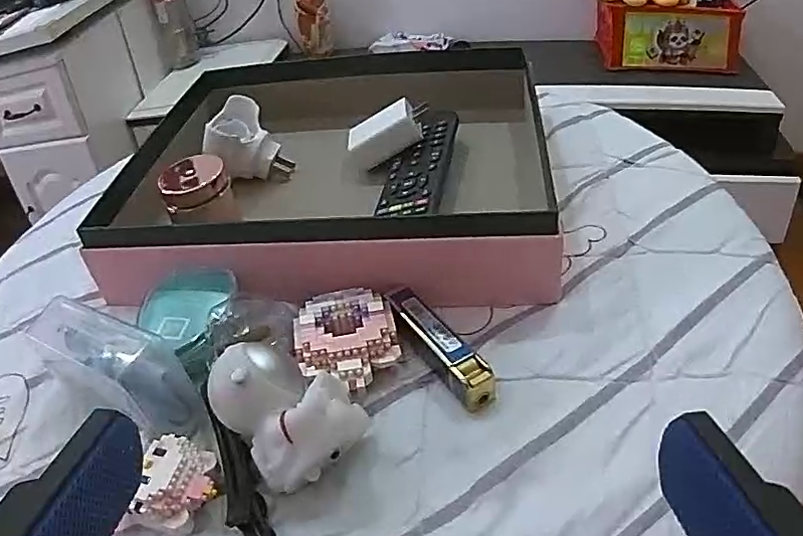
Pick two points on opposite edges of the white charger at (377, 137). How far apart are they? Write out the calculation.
Real size ≈ 6.4 cm
Endpoints: (345, 157), (422, 112)
Apparent size = sqrt((422 - 345)^2 + (157 - 112)^2) = 89 px
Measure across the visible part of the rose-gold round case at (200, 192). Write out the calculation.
Real size ≈ 4.4 cm
Endpoints: (163, 202), (231, 184)
Apparent size = sqrt((231 - 163)^2 + (202 - 184)^2) = 70 px
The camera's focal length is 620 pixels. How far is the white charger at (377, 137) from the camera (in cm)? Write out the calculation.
Depth = focal length * real size / apparent size = 620 * 6.4 / 89 = 44.6 cm
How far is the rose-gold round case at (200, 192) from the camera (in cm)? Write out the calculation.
Depth = focal length * real size / apparent size = 620 * 4.4 / 70 = 39.0 cm
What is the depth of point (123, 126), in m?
1.33
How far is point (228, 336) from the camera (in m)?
0.31
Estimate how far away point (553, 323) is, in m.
0.32
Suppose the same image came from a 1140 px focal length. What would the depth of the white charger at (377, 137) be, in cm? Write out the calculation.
Depth = focal length * real size / apparent size = 1140 * 6.4 / 89 = 82.0 cm
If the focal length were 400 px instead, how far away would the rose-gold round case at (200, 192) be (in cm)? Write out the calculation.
Depth = focal length * real size / apparent size = 400 * 4.4 / 70 = 25.1 cm
